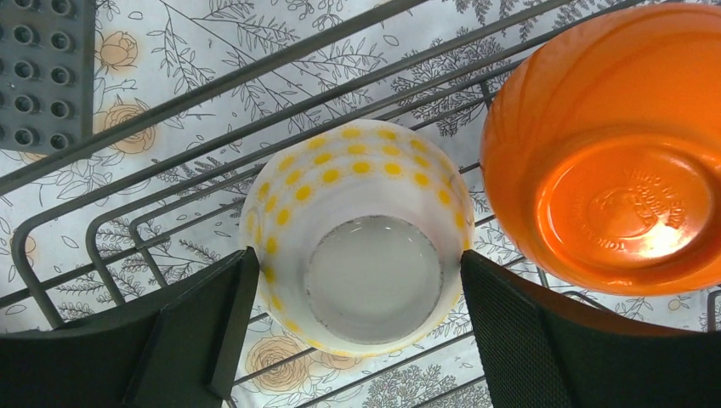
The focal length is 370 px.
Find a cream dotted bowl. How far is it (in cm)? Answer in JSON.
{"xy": [356, 220], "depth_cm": 12.4}
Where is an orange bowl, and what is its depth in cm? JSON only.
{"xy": [602, 142], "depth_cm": 11.0}
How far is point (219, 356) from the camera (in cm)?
10.9
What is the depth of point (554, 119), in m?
0.12
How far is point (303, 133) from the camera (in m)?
0.20
